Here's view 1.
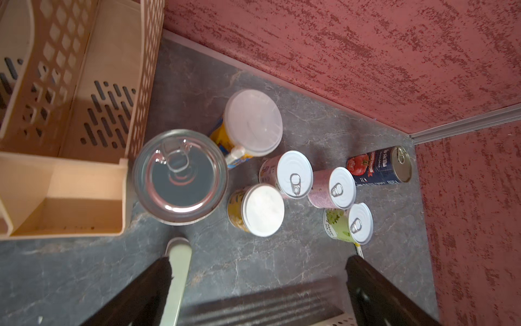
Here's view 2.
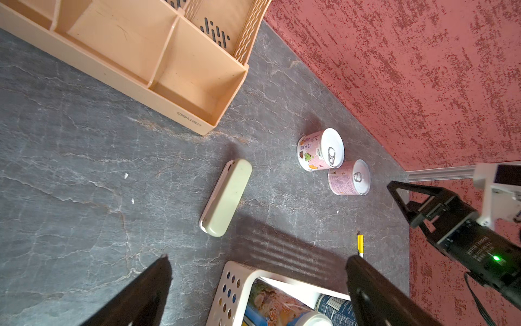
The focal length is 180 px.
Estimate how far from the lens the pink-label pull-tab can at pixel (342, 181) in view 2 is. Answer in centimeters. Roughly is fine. 41 centimeters
